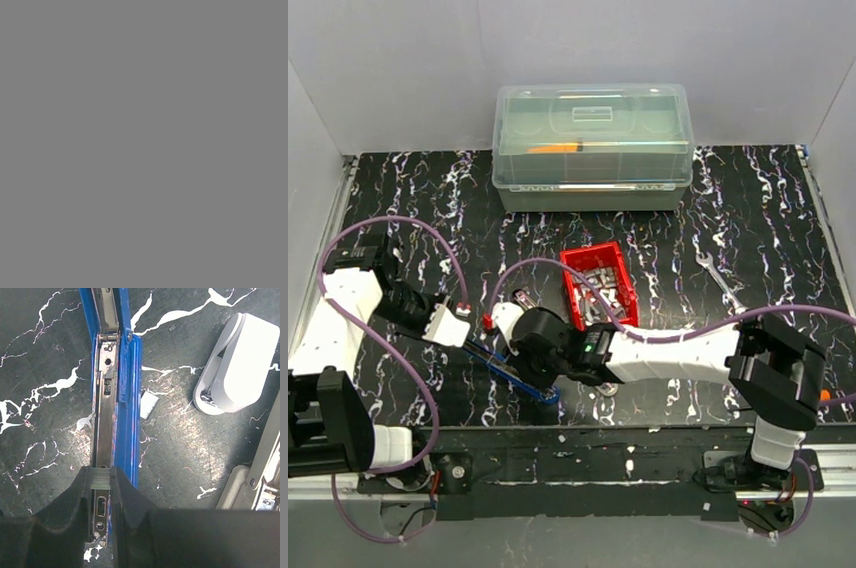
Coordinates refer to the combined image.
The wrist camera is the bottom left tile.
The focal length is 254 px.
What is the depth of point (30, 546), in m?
0.039
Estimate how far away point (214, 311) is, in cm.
17.8
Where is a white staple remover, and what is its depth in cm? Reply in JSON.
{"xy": [237, 364], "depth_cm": 14.0}
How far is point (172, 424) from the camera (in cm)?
18.9
